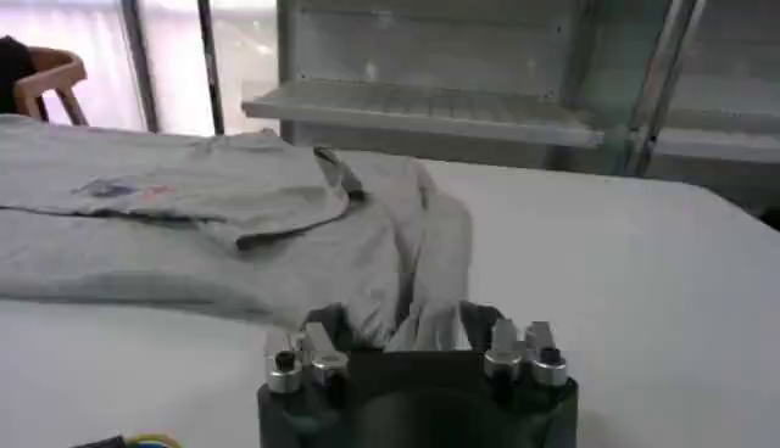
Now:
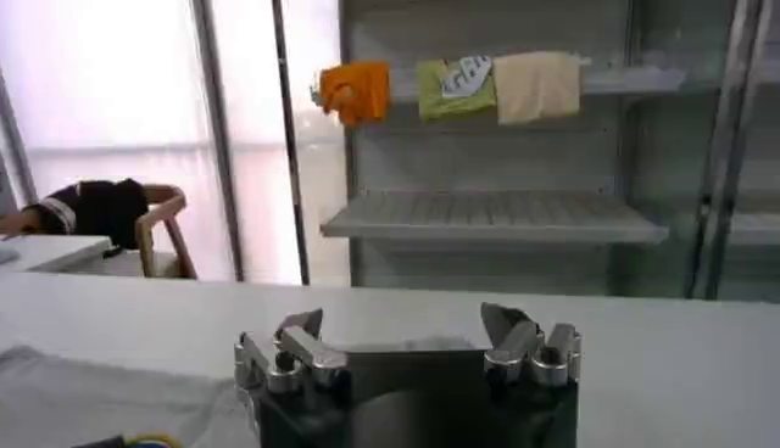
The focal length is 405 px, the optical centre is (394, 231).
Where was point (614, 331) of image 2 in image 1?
[536, 195]
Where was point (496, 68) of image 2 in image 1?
out of view
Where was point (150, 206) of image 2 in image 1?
[37, 70]
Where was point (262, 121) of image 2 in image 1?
out of view
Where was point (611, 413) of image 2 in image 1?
[519, 257]
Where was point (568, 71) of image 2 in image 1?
out of view
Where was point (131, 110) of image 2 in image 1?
out of view
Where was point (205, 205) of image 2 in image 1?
[114, 80]
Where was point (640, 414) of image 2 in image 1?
[549, 259]
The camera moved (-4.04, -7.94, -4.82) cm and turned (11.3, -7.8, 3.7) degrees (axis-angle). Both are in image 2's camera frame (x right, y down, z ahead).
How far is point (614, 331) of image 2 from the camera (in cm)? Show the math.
In image 1: (536, 195)
Lens distortion: small
Corrected for the turn = (536, 195) rotated by (-11.3, 7.8, -3.7) degrees = (601, 264)
Parallax in y = 264 − 331 = -67 px
Pixels from centre = 264 − 231 = 33 px
Depth = (focal length × move down − pixels from centre × move ahead) ÷ parallax = (405 × (-7.94) − 33 × (-4.82)) ÷ (-67) = (-3215.7 − (-159.06)) ÷ (-67) = -3056.64 ÷ (-67) = 45.6 cm
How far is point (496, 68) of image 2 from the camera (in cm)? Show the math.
In image 1: out of view, so can't triangulate
Depth by eye ≈ 97.0 cm
